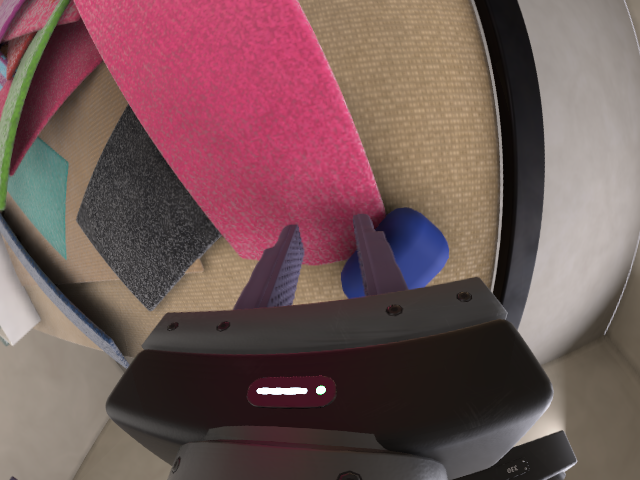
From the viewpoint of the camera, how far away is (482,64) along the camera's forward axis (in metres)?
0.154

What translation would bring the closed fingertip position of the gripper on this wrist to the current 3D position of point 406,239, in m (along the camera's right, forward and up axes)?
(0.053, -0.015, -0.003)

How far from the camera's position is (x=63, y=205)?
0.758 feet

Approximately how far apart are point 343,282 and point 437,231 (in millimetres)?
82

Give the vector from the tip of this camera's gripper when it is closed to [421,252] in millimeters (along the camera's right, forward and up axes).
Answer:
(65, -14, -13)

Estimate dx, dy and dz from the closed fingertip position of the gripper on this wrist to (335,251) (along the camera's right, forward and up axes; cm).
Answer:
(0.8, 3.8, -1.4)

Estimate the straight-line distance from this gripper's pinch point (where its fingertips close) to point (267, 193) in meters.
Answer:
0.054

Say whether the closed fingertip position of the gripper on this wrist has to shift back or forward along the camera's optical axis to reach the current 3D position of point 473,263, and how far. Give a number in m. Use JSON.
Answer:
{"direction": "forward", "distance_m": 0.038}

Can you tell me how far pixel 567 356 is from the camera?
47.15 inches

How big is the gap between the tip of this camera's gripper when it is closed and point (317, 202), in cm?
2.5

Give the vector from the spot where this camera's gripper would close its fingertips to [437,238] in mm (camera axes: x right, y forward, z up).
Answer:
(79, -12, -3)

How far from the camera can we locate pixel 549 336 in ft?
3.792

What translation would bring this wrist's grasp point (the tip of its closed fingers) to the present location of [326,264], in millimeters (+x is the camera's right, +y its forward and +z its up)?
(0, 52, -26)

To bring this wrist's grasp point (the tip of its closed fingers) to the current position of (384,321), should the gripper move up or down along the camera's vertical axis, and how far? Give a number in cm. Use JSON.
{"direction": "down", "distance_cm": 2.5}

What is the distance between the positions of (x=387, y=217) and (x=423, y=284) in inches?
2.28

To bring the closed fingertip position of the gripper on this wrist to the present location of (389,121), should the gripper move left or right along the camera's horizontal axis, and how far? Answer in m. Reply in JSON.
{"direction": "right", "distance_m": 0.049}

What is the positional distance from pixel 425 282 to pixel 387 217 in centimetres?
5.7

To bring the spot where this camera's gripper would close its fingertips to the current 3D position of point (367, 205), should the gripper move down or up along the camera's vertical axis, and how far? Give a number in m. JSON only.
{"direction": "up", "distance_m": 0.022}

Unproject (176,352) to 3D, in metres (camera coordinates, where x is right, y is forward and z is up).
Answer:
(-0.042, 0.063, -0.033)

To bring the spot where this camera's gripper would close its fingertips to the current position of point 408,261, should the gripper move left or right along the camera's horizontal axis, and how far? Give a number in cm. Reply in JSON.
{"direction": "right", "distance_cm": 5.6}
